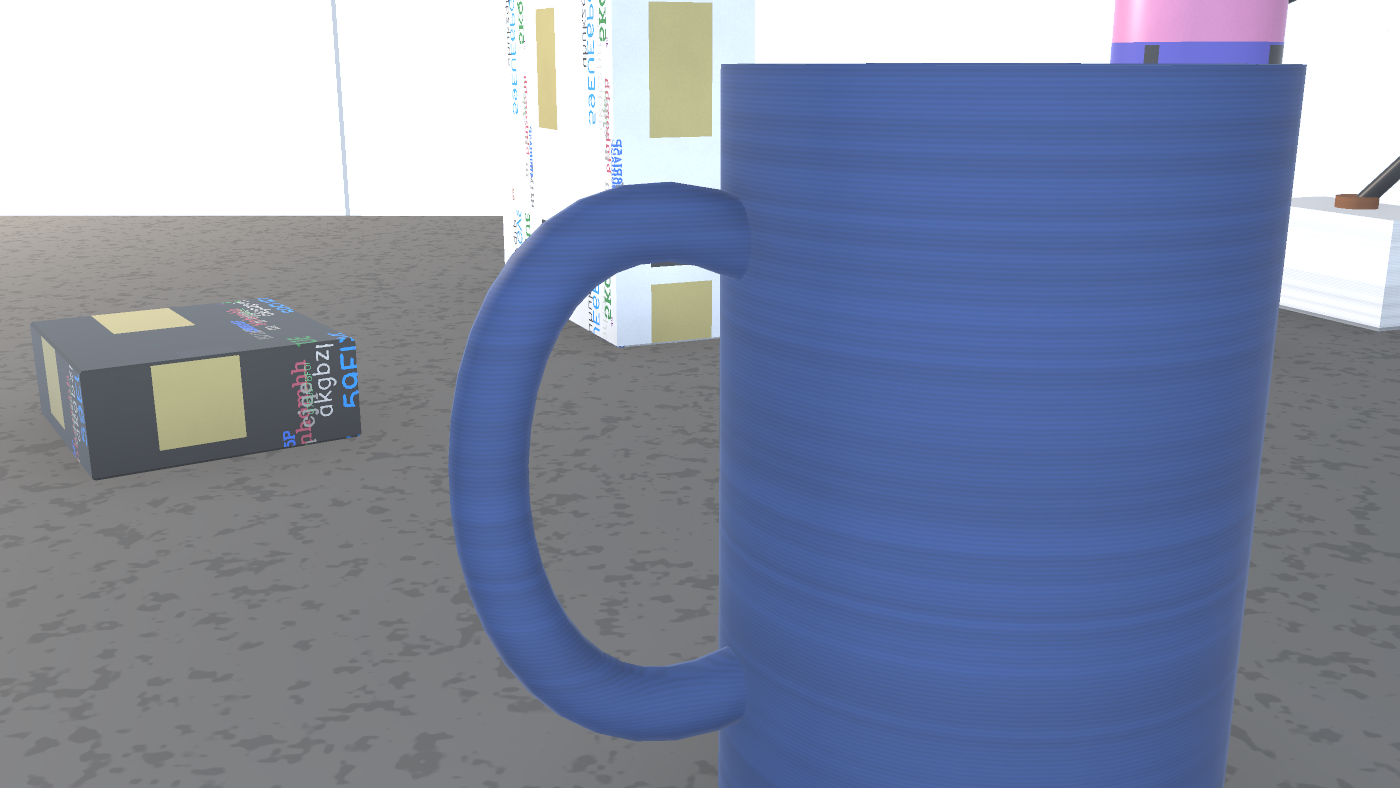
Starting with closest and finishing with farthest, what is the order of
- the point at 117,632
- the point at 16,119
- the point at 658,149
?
the point at 117,632
the point at 658,149
the point at 16,119

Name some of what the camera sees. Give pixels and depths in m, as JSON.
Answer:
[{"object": "mug", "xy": [934, 422], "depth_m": 0.143}]

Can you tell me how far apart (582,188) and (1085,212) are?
0.400m

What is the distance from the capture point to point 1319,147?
12.166 ft

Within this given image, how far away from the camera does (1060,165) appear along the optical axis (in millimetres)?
133

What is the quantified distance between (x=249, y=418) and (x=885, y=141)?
0.272 m

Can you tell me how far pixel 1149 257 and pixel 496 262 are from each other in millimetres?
602

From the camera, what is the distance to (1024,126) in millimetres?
133

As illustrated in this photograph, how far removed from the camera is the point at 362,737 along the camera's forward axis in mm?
214

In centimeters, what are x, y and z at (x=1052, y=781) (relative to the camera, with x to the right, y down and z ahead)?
(4.1, 4.6, 15.2)

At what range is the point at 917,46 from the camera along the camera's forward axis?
349.4 cm

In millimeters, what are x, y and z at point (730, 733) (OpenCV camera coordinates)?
(4, 47, 178)

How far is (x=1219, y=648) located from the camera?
15.9cm

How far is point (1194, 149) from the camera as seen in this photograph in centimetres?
13.6

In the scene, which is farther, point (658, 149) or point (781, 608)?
point (658, 149)

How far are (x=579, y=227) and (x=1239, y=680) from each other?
0.157 metres

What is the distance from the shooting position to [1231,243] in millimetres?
141

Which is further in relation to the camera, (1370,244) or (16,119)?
(16,119)
